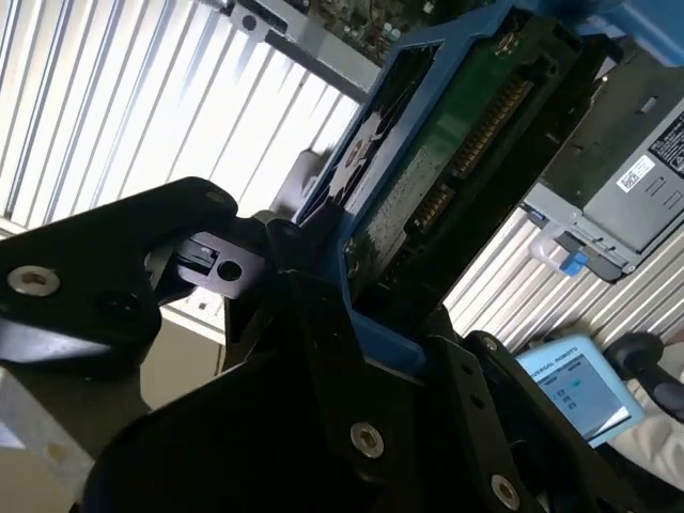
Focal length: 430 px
[INFO] camera range to the surface at [544, 148]: 11 centimeters
[INFO] the surface at [59, 352] camera range: 6 centimeters
[INFO] depth to the surface at [66, 60]: 42 centimeters
[INFO] the surface at [235, 298] camera depth: 11 centimeters
[INFO] 3D dist the surface at [46, 111] to the surface at [496, 86]: 49 centimeters
[INFO] 3D dist the surface at [544, 148] to the surface at [59, 352]: 11 centimeters
[INFO] nearer of the surface at [46, 111] and the surface at [496, 86]: the surface at [496, 86]
